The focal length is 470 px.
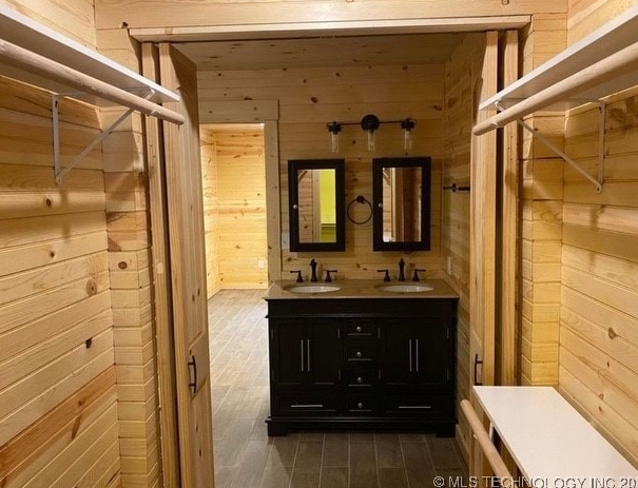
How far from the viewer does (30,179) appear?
1.26m

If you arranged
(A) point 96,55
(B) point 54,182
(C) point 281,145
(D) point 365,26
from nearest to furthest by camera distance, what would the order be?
(A) point 96,55
(B) point 54,182
(D) point 365,26
(C) point 281,145

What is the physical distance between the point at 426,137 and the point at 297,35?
203 centimetres

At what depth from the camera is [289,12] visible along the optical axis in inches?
64.1

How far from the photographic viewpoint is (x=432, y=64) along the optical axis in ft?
11.3

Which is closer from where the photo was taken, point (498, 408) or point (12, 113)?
point (12, 113)

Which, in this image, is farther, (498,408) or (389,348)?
(389,348)

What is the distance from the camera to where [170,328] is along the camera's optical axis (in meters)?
1.81

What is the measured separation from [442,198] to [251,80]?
1690 millimetres

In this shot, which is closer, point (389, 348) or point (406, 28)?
point (406, 28)

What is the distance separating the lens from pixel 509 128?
5.58 ft

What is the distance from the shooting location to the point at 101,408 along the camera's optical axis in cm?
164

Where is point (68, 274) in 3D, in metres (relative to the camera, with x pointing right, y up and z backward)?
(-0.77, -0.09, -1.46)

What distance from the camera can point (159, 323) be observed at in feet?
5.83

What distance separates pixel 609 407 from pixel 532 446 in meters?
0.29

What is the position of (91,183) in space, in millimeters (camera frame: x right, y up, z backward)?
(-765, 202, -1596)

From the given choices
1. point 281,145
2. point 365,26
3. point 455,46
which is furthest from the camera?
point 281,145

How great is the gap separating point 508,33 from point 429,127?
1.84 m

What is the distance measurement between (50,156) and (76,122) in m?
0.20

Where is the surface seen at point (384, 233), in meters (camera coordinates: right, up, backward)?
(0.49, 0.08, -3.56)

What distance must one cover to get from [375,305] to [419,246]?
0.70 metres

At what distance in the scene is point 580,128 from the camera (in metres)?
1.54

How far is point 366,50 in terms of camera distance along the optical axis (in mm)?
3105
